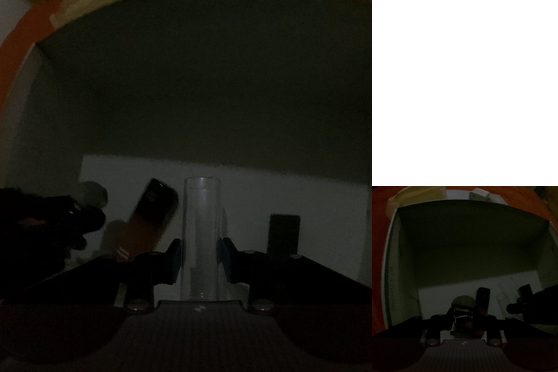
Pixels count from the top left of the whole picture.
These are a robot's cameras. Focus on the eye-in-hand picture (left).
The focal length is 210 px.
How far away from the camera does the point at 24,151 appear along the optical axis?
164mm

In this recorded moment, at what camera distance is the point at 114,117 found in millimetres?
228

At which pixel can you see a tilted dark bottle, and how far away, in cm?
(153, 212), 18.3 cm

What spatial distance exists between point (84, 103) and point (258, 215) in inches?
9.22

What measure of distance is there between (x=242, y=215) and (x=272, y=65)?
13.5cm

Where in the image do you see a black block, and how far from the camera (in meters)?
(283, 232), 0.156 meters

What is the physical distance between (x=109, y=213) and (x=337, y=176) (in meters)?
0.224

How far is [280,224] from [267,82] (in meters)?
0.130

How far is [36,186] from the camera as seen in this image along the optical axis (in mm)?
183

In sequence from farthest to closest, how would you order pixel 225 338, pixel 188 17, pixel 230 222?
pixel 230 222 > pixel 188 17 > pixel 225 338

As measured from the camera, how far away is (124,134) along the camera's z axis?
21.9cm

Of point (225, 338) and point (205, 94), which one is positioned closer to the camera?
point (225, 338)

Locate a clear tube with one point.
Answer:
[202,229]

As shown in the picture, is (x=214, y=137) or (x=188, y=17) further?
(x=214, y=137)

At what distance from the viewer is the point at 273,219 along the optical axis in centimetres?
16.0

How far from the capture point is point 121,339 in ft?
0.131

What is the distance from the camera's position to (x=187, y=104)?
200mm

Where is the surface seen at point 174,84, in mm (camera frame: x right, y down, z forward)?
(-13, -105, 201)

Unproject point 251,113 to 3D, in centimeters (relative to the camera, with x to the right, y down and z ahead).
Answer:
(5.9, -6.7, 18.0)

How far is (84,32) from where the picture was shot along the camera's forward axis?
139 mm
